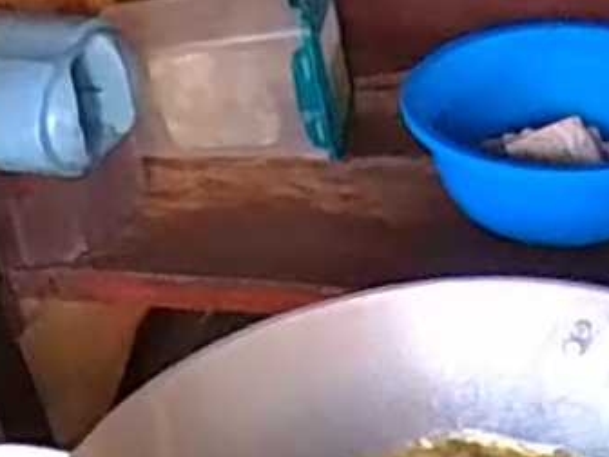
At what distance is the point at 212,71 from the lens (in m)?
0.91

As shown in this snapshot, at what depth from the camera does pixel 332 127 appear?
924 millimetres

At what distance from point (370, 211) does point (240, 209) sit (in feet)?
0.32

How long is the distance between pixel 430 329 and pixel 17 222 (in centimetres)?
36.8

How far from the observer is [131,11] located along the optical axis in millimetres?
957

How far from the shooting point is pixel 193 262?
2.947 feet

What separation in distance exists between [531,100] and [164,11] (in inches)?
11.54

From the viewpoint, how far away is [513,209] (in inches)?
32.54

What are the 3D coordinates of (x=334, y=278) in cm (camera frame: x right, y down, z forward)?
(2.4, 3.8, 89.5)

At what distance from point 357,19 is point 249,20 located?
14.2 centimetres

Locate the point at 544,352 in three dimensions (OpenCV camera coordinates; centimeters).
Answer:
(12.5, 6.4, 60.0)

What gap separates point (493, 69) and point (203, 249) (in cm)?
25.6

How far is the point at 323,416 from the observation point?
60.6 cm

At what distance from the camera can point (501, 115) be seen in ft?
2.97

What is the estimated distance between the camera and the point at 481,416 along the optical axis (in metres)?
0.61

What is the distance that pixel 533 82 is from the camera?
2.938ft

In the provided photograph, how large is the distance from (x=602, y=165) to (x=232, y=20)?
31.6 cm

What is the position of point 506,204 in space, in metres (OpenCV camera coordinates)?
(0.143, -0.017, 0.828)
